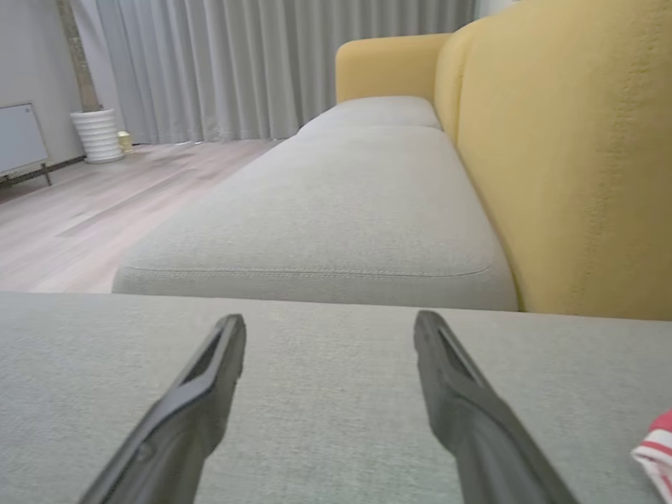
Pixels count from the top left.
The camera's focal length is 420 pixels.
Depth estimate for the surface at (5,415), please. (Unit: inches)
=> approximately 9.5 inches
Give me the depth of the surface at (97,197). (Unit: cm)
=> approximately 228.3 centimetres
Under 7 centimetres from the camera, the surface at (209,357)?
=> nope
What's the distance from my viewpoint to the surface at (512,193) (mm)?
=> approximately 645 millimetres
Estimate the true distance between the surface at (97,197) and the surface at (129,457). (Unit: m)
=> approximately 2.580 metres
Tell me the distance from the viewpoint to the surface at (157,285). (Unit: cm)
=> approximately 55.5 centimetres
